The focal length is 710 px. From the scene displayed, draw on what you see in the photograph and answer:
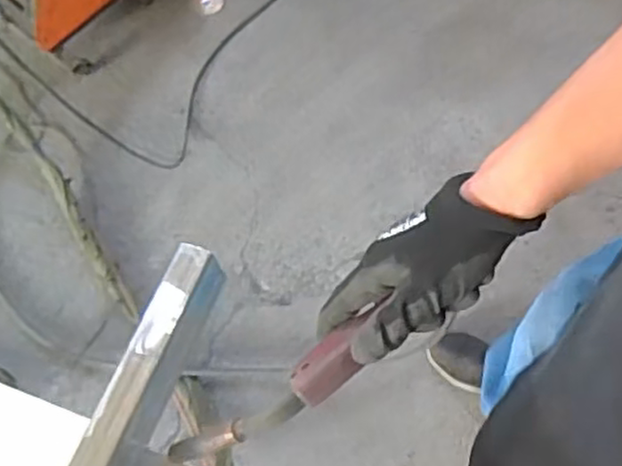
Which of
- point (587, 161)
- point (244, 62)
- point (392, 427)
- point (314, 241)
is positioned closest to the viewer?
point (587, 161)

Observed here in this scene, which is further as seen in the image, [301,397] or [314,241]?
[314,241]

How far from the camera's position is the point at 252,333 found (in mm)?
1432

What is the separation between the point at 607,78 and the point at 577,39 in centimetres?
132.9

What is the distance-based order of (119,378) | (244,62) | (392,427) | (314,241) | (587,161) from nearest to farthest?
(587,161)
(119,378)
(392,427)
(314,241)
(244,62)

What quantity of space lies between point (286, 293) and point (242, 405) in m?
0.243

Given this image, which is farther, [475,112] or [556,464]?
[475,112]

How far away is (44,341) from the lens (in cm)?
143.1

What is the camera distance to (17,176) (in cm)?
158.0

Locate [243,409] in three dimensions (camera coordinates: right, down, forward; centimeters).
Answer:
(-13.1, 34.7, 138.9)

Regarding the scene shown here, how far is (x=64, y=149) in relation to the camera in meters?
1.606

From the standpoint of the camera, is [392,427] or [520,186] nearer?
[520,186]

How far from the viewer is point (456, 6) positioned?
1724 mm

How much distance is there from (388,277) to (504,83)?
1266mm

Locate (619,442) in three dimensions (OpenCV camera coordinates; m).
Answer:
(0.174, 0.118, 0.391)

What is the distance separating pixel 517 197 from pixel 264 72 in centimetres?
133.0

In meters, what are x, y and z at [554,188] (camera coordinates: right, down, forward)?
(0.156, -0.028, 0.449)

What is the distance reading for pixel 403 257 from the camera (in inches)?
18.57

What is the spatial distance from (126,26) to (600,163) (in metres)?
1.467

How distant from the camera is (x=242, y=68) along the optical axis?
5.643 feet

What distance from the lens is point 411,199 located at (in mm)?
1528

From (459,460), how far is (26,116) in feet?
3.974

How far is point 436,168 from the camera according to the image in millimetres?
1547
